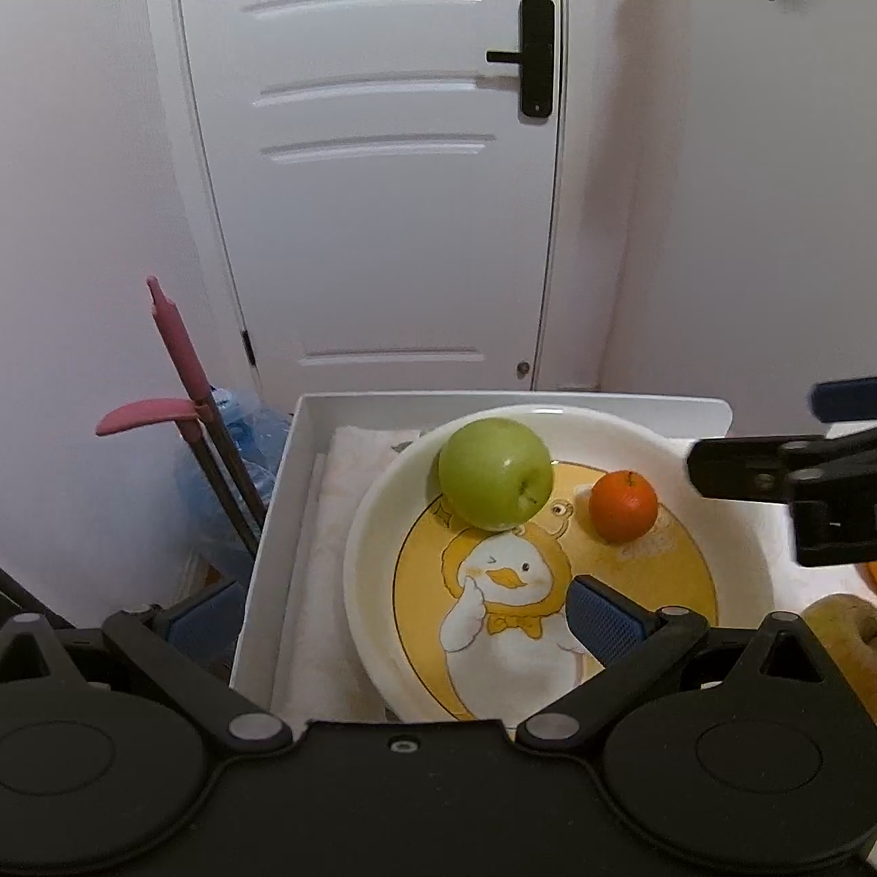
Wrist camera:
Input: Before I do anything, I need to know how wide the green apple @ (496, 472) is.
[A] 3.7 centimetres [B] 5.3 centimetres
Output: B
Input: Taking depth into account, what's the distance between the white plate @ (372, 540) and the white tray @ (277, 540)?
[A] 1.4 centimetres [B] 4.3 centimetres [C] 2.4 centimetres
Output: B
Input: Could you estimate how far the white tray @ (277, 540) is from the camera?
[A] 38.7 centimetres [B] 22.0 centimetres
Output: B
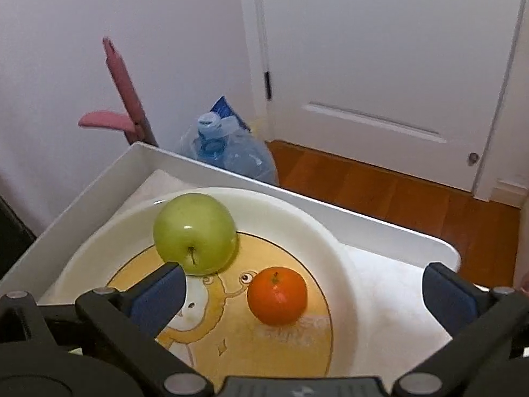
Input: Before I do anything, I need to know how wide the orange @ (277, 295) is.
[A] 7.3 centimetres [B] 31.1 centimetres [C] 15.1 centimetres [D] 3.6 centimetres
Output: D
Input: Taking depth into account, what's the distance between the orange @ (277, 295) and the tray @ (43, 240)?
[A] 24.7 centimetres [B] 12.5 centimetres [C] 8.9 centimetres [D] 17.6 centimetres
Output: D
Input: Could you estimate how far the white door @ (393, 30) is from the camera?
[A] 103.9 centimetres [B] 155.7 centimetres
Output: A
